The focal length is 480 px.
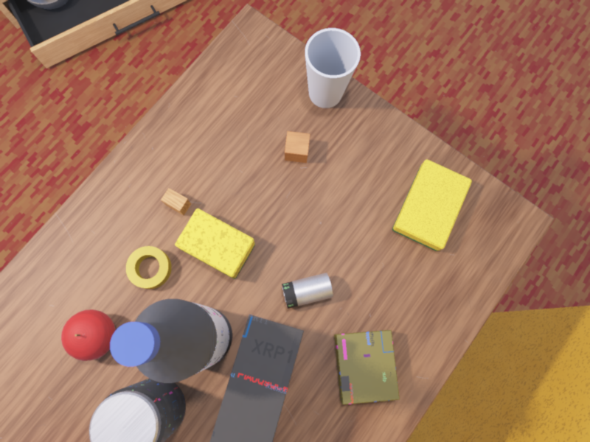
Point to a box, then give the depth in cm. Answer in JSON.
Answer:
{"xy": [366, 367], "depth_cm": 59.3}

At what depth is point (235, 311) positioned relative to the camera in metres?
0.63

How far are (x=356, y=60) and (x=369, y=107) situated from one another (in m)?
0.11

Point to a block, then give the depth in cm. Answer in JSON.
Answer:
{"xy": [296, 146], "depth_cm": 65.0}

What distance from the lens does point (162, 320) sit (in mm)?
398

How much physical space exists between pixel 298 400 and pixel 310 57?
0.45 metres

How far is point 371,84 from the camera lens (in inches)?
55.48

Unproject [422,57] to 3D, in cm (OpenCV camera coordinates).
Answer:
(38.1, -48.9, 143.2)

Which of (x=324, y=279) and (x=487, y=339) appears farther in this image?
(x=487, y=339)

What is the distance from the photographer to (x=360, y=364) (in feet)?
1.95

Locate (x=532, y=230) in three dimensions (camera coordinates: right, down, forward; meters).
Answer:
(0.329, 0.014, 0.665)

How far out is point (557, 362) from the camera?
81.4 cm

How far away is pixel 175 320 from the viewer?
40.7 cm

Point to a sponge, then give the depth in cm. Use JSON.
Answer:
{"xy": [215, 243], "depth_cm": 61.4}

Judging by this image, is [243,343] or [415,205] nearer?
[243,343]

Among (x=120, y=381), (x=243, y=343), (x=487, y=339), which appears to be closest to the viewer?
(x=243, y=343)

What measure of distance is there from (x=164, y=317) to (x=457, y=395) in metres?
0.89

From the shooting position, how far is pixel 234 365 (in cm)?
51.9

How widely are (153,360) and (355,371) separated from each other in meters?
0.31

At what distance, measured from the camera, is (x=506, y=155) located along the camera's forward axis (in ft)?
4.50
